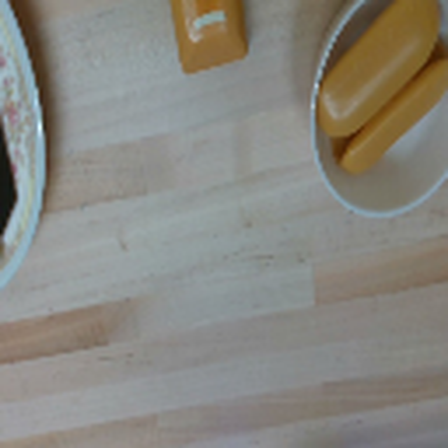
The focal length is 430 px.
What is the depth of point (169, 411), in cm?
43.0
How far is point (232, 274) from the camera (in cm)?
37.5
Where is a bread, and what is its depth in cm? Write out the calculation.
Pixel: (208, 29)
Opposite edges: (175, 37), (244, 30)
Apparent size = √((244 − 175)² + (37 − 30)²) = 69 px
True size ≈ 4.6 cm
Distance from the camera = focal length × true size / apparent size = 430 × 4.6 / 69 = 28.7 cm
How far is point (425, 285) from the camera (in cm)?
37.9
